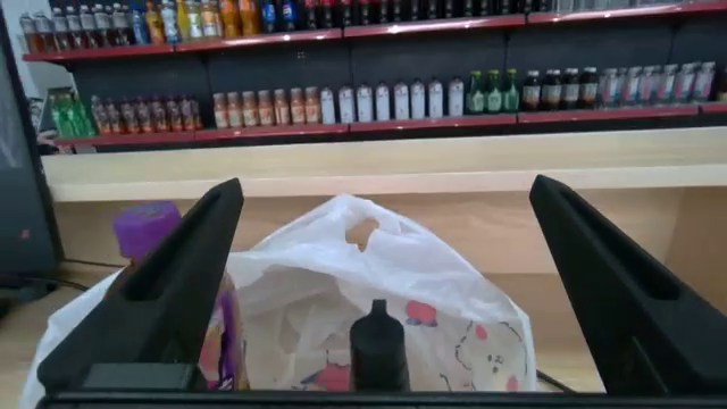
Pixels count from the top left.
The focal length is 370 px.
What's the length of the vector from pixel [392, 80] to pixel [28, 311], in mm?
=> 1731
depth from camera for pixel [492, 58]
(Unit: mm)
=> 1840
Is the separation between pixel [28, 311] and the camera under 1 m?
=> Yes.
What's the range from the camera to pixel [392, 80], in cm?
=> 192.9
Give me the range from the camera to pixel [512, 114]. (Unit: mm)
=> 1735
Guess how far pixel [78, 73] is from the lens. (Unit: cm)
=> 185.9
